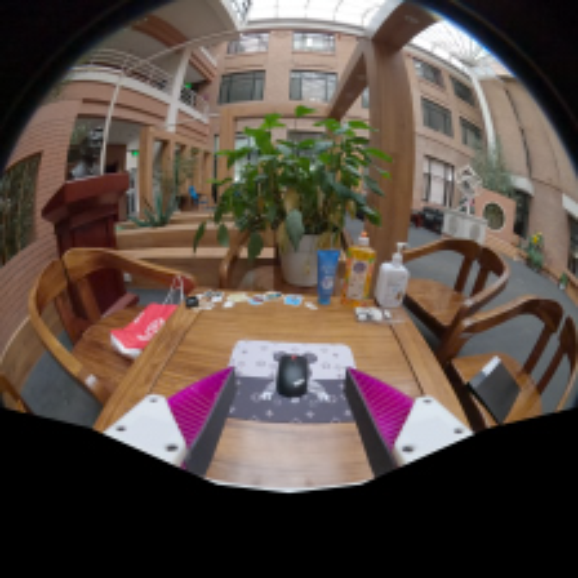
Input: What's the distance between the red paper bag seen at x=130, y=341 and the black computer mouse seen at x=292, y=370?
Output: approx. 22.7 inches
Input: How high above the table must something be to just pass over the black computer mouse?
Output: approx. 1.0 inches
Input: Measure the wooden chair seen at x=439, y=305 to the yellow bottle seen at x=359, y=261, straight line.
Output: approx. 29.4 inches
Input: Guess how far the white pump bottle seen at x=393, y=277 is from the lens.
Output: approx. 23.9 inches
